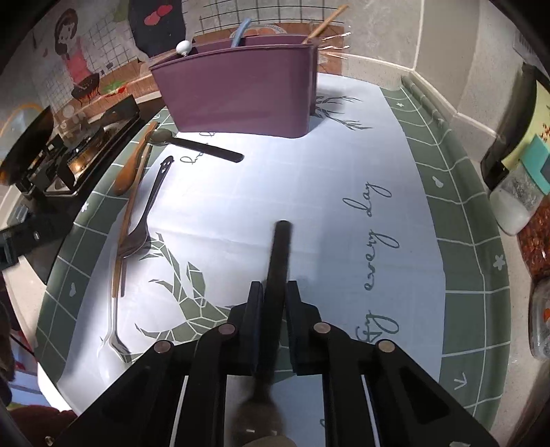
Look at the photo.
What depth would a depth sensor at the camera report for the black handle at (280, 254)?
Answer: 14.2 centimeters.
Which is closer: the purple holder at (240, 86), the spot at pixel (371, 275)?
Answer: The spot at pixel (371, 275).
Given 12 centimeters, is the spot at pixel (361, 363) nearer the camera than that? (yes/no)
Answer: Yes.
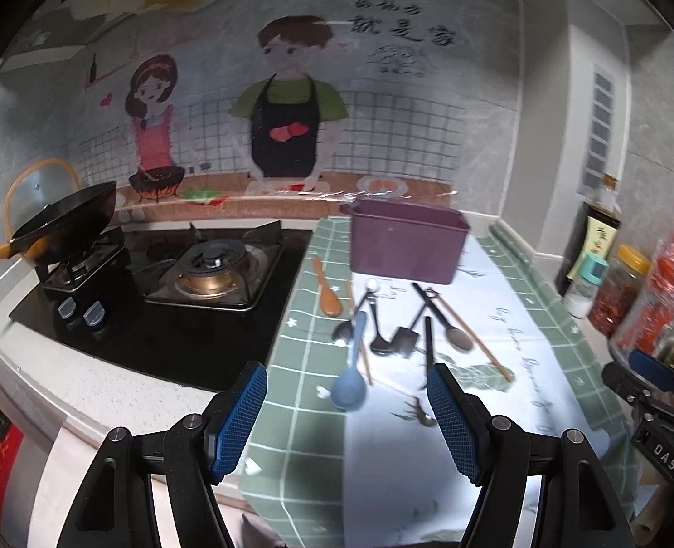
What depth would a depth sensor at the camera report for the spot at pixel (125, 386)?
Answer: 24.1 centimeters.
Which is closer: the blue spoon at (350, 384), the black spatula at (405, 335)?
Answer: The blue spoon.
Given 70 centimeters, is the gas stove at (208, 275) nearer the camera than that? (yes/no)
Answer: Yes.
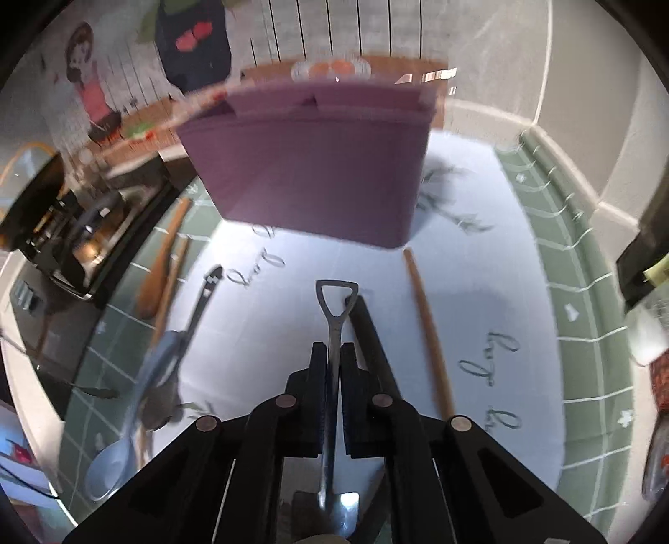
What depth would a depth sensor at the camera report for the purple divided utensil holder at (314, 168)?
Answer: 14.7 centimeters.
Which is closer: the spot at pixel (161, 112), the shovel-style grip at (337, 293)?
Answer: The shovel-style grip at (337, 293).
Given 26 centimeters, is the black handle at (368, 331) nearer the camera than that? (yes/no)
Answer: Yes.
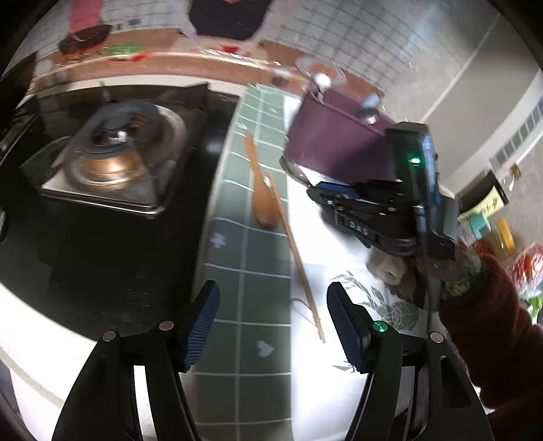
What depth would a depth sensor at the camera report for the chopstick at (299, 265)?
Answer: 21.2 centimeters.
Which is closer: the spot at pixel (259, 269), the wooden spoon at (261, 193)?
Answer: The spot at pixel (259, 269).
Given 54 centimeters, is the purple holder at (326, 142) nearer the camera than that? (yes/no)
Answer: Yes.
